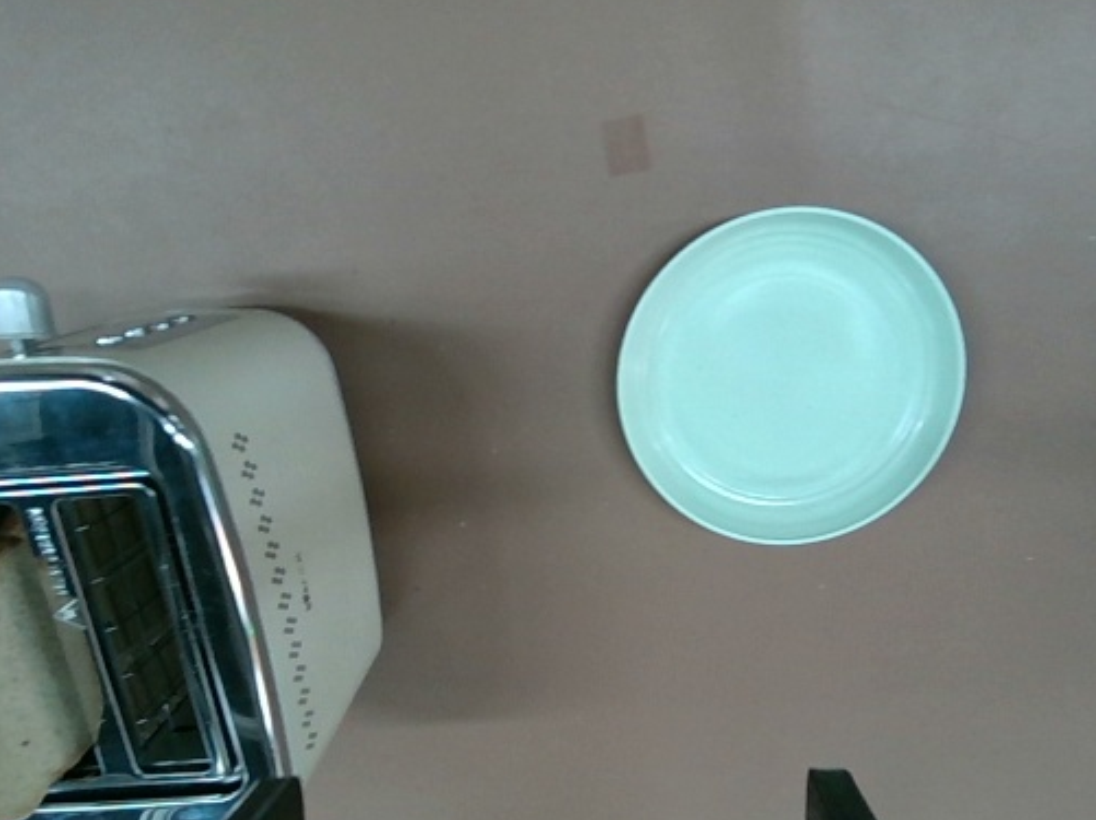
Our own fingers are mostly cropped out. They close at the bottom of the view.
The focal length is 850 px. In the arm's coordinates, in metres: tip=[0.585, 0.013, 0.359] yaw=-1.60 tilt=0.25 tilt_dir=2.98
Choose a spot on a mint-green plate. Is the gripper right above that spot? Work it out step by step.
Mint-green plate: at (790, 361)
Spot straight below the gripper: (616, 370)
Offset right in the image ≈ 0.104 m
Offset up in the image ≈ 0.005 m
Image right, in the arm's axes = (cos(yaw), sin(yaw)) = (cos(-1.60), sin(-1.60)) = (-0.029, -1.000)
Image up, in the arm's axes = (-sin(yaw), cos(yaw)) = (1.000, -0.029)
Move = offset right · image right + offset up · image up = 0.104 · (-0.029, -1.000) + 0.005 · (1.000, -0.029) = (0.002, -0.104) m
New position = tip + move = (0.585, 0.013) + (0.002, -0.104) = (0.587, -0.091) m
Distance to move = √(0.002² + (-0.104)²) = 0.104 m
Lined up (within 0.02 m)? 0.104 ≥ 0.02, so no
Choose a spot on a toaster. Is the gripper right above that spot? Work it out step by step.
Toaster: at (167, 451)
Spot straight below the gripper: (616, 370)
Offset right in the image ≈ -0.176 m
Offset up in the image ≈ 0.012 m (measured parallel to the ground, though from here the point appears below the landing spot)
Image right, in the arm's axes = (cos(yaw), sin(yaw)) = (cos(-1.60), sin(-1.60)) = (-0.029, -1.000)
Image up, in the arm's axes = (-sin(yaw), cos(yaw)) = (1.000, -0.029)
Move = offset right · image right + offset up · image up = -0.176 · (-0.029, -1.000) + 0.012 · (1.000, -0.029) = (0.017, 0.176) m
New position = tip + move = (0.585, 0.013) + (0.017, 0.176) = (0.602, 0.189) m
Distance to move = √(0.017² + 0.176²) = 0.177 m
Lined up (within 0.02 m)? 0.177 ≥ 0.02, so no
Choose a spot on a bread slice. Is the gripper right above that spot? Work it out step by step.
Bread slice: at (3, 681)
Spot straight below the gripper: (616, 370)
Offset right in the image ≈ -0.260 m
Offset up in the image ≈ -0.086 m
Image right, in the arm's axes = (cos(yaw), sin(yaw)) = (cos(-1.60), sin(-1.60)) = (-0.029, -1.000)
Image up, in the arm's axes = (-sin(yaw), cos(yaw)) = (1.000, -0.029)
Move = offset right · image right + offset up · image up = -0.260 · (-0.029, -1.000) + (-0.086) · (1.000, -0.029) = (-0.078, 0.262) m
New position = tip + move = (0.585, 0.013) + (-0.078, 0.262) = (0.507, 0.275) m
Distance to move = √((-0.078)² + 0.262²) = 0.273 m
Lined up (within 0.02 m)? 0.273 ≥ 0.02, so no
